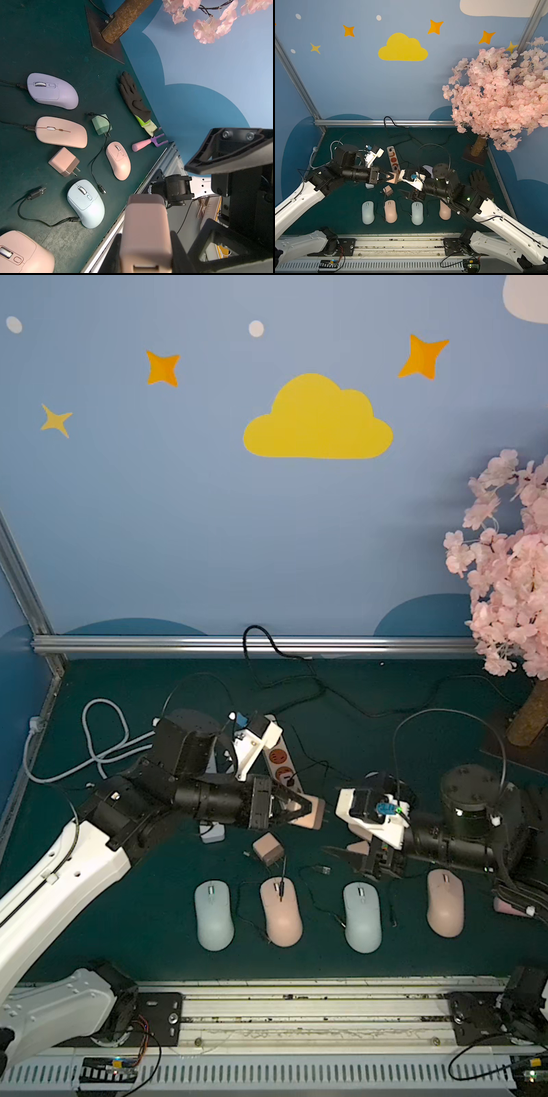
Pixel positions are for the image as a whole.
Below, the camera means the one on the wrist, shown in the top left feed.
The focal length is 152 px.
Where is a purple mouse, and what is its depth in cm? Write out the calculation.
Location: (52, 91)
Edges: (49, 104), (56, 77)
Span in pixels = sqrt((56 - 49)**2 + (104 - 77)**2) = 28 px
Actual span ~ 6.1 cm
Distance = focal length * actual span / span in pixels = 152 * 6.1 / 28 = 33.1 cm
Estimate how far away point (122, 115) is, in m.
0.518
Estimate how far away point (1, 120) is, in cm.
27.0
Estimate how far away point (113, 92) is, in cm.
51.1
